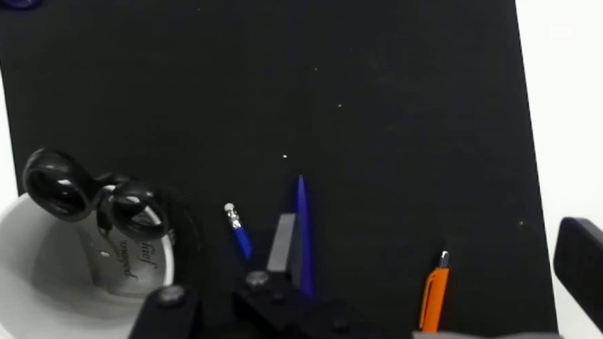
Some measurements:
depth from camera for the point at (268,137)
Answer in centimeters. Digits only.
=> 33.9
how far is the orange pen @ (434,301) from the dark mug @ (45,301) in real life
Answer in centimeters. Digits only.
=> 24.6
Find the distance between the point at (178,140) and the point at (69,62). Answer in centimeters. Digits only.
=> 8.9
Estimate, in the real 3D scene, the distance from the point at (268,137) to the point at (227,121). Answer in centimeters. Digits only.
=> 3.1
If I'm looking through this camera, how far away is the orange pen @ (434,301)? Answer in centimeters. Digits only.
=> 33.5
